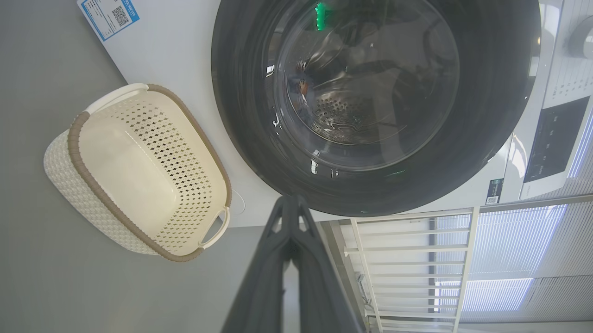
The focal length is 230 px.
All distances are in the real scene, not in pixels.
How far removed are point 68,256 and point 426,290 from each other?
6.535ft

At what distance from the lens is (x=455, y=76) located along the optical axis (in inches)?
12.54

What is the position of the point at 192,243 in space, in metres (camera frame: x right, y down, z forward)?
(-0.191, 0.153, 0.417)

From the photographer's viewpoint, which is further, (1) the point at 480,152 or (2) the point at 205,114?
(2) the point at 205,114

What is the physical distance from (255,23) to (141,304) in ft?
1.75

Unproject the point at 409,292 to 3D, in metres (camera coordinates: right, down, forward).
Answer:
(0.858, 0.997, 1.676)

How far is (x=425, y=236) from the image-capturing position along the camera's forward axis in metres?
1.41

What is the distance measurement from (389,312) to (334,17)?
2291 millimetres

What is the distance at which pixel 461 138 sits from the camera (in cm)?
33.8

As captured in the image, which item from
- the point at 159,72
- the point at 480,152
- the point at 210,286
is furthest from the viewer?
the point at 210,286

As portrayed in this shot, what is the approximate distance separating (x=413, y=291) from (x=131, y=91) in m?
2.05

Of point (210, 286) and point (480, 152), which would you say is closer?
point (480, 152)

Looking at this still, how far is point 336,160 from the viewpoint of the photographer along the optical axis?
442 millimetres

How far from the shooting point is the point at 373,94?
0.38 meters

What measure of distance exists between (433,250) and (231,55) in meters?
1.59

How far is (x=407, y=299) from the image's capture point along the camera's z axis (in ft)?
5.67

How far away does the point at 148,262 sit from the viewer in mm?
443

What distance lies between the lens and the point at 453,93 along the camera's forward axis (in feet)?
1.07

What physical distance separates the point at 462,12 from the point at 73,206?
1.985ft

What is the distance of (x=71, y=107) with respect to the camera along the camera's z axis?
365 millimetres

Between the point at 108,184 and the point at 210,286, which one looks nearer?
the point at 108,184

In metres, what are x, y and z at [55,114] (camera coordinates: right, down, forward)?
(-0.386, -0.075, 0.343)

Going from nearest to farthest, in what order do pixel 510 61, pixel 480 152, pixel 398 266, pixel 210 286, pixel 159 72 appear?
pixel 510 61 < pixel 480 152 < pixel 159 72 < pixel 210 286 < pixel 398 266
